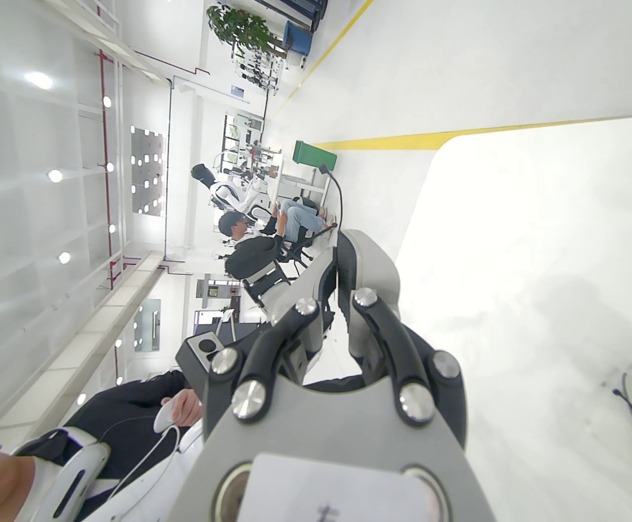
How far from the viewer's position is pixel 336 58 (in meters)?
2.98

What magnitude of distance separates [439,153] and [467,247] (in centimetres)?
20.9

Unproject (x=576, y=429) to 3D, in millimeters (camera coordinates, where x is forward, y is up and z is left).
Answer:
(231, -197, -256)

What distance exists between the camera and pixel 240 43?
4.21 m

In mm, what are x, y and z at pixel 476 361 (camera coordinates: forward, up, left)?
(330, -176, -212)

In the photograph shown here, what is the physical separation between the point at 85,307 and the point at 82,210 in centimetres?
203.9

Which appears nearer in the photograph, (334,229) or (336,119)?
(334,229)

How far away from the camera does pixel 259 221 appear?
2712 millimetres

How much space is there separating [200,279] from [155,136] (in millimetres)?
3683

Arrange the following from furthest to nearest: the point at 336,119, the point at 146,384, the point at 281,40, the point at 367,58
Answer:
the point at 281,40
the point at 336,119
the point at 367,58
the point at 146,384

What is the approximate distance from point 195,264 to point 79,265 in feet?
6.97

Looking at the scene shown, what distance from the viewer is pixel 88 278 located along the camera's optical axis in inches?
183.51

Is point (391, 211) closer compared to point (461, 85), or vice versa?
point (461, 85)

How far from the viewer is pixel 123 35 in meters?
4.46

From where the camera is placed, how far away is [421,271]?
446 millimetres

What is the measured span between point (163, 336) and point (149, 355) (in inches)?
19.06

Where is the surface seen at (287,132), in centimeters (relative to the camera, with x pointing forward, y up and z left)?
(486.7, 248.3, 106.3)

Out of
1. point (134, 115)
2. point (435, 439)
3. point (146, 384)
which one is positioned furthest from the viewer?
point (134, 115)

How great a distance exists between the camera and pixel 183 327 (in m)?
5.97

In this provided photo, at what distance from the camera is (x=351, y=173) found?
2.21m

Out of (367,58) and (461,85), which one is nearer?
(461,85)

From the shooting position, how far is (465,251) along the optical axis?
368 millimetres

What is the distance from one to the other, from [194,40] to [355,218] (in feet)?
19.73
